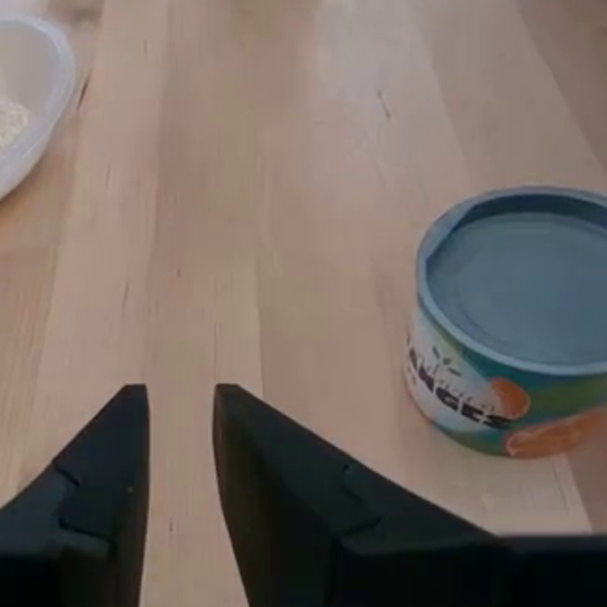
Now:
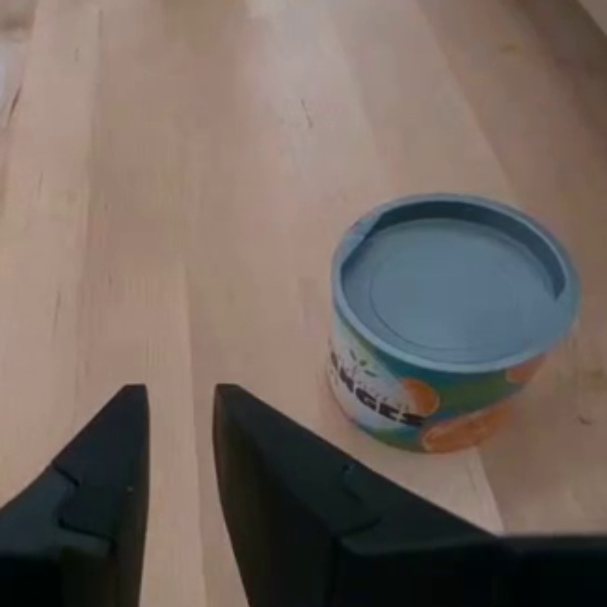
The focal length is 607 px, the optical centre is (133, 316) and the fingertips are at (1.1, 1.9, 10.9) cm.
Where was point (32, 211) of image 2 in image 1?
[100, 202]
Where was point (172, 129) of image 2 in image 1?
[242, 121]
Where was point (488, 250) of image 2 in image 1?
[591, 247]
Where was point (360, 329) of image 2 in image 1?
[446, 326]
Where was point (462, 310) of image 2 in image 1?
[559, 309]
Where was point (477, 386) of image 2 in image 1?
[573, 389]
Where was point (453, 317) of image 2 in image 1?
[551, 316]
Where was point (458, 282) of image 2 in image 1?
[555, 279]
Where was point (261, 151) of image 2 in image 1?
[336, 143]
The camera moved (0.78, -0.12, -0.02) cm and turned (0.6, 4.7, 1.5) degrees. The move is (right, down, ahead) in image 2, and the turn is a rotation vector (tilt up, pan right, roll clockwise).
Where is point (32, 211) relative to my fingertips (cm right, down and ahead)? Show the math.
Match in image 1: (100, 202)
Lens distortion: small
Corrected for the turn = (100, 202) rotated by (-0.6, -4.7, -1.5) degrees = (47, 209)
Shift in x = 47 - 32 = 15 px
Pixels from centre = 47 - 133 = -86 px
Depth = (focal length * move right - pixels from centre * move ahead) / shift = (607 * 0.78 - (-86) * (-0.02)) / 15 = (473.46 - 1.72) / 15 = 471.74 / 15 = 31.4 cm
Right of the camera = (x - centre x) * depth / focal length = (32 - 133) * 31.4 / 607 = -5.2 cm
Down from the camera = (y - centre y) * depth / focal length = (211 - 316) * 31.4 / 607 = -5.4 cm
Offset = (right, down, depth) - fingertips = (-5.2, -5.4, 31.4) - (1.1, 1.9, 10.9) = (-6.3, -7.3, 20.5) cm
Between the fingers? no
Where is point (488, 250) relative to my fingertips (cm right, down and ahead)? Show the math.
Match in image 1: (591, 247)
Lens distortion: small, but the point shifts too little to triangulate reliably
Depth by eye: about 18.4 cm
Right of the camera = (x - centre x) * depth / focal length = (488 - 133) * 18.4 / 607 = 10.8 cm
Down from the camera = (y - centre y) * depth / focal length = (250 - 316) * 18.4 / 607 = -2.0 cm
Offset = (right, down, depth) - fingertips = (10.8, -2.0, 18.4) - (1.1, 1.9, 10.9) = (9.7, -3.9, 7.5) cm
Between the fingers? no
